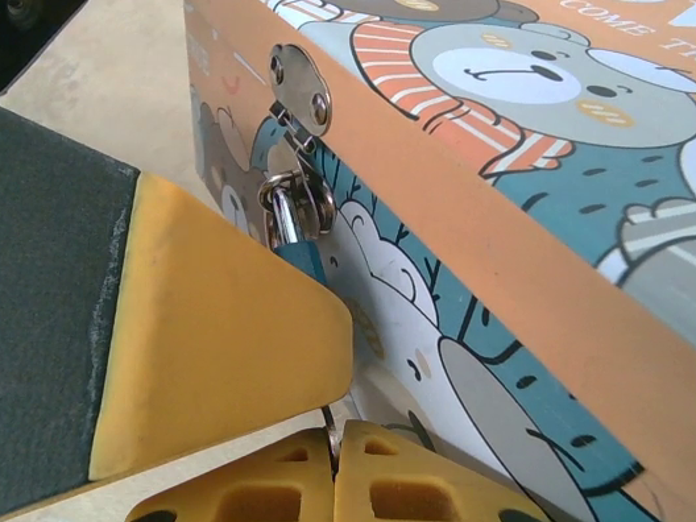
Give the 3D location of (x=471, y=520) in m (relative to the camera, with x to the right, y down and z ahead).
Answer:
(0.015, 0.032, 0.062)

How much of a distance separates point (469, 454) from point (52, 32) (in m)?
0.13

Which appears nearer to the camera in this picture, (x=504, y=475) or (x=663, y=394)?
(x=663, y=394)

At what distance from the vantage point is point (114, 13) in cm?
41.1

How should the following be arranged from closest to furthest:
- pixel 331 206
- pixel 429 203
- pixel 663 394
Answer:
pixel 663 394, pixel 429 203, pixel 331 206

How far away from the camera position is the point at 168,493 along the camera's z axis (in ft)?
0.22

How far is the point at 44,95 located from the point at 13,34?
0.33 metres

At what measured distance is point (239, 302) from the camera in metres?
0.06

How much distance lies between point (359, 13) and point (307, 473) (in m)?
0.08

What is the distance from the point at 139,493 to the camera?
194 mm

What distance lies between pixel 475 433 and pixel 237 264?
4.2 cm

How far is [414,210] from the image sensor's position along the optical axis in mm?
70

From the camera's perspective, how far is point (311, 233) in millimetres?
107

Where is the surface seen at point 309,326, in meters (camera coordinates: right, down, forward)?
(-0.006, 0.009, 0.075)

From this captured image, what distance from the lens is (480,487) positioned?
0.07m

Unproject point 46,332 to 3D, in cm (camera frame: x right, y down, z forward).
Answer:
(-3.1, 0.7, 5.1)

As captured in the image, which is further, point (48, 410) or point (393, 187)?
point (393, 187)

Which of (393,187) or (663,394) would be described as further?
(393,187)

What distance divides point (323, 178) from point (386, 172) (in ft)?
0.09

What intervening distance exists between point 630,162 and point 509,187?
0.02m

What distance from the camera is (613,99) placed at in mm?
72

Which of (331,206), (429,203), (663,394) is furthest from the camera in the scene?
(331,206)

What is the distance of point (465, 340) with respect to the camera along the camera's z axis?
0.07 meters
